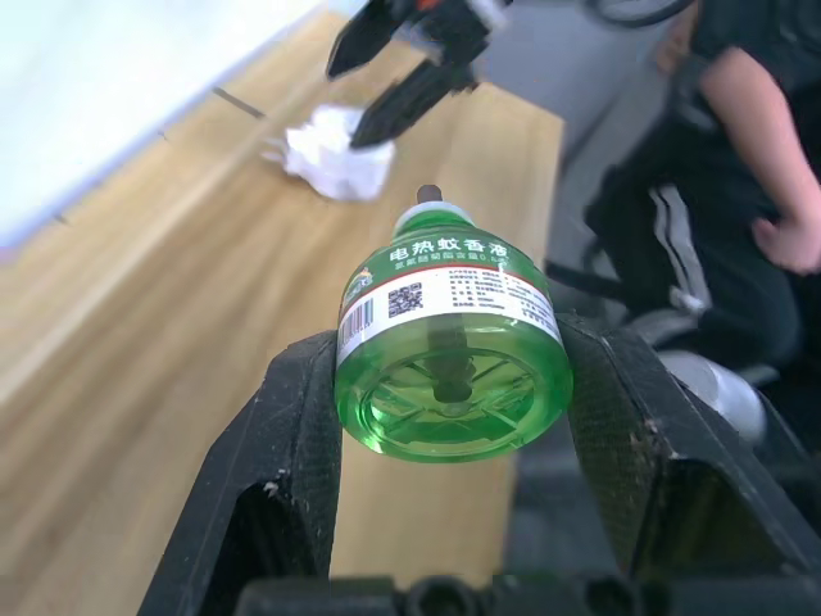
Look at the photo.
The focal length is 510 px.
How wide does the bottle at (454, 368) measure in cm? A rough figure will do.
~5 centimeters
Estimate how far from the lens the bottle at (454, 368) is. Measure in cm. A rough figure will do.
~8 centimeters
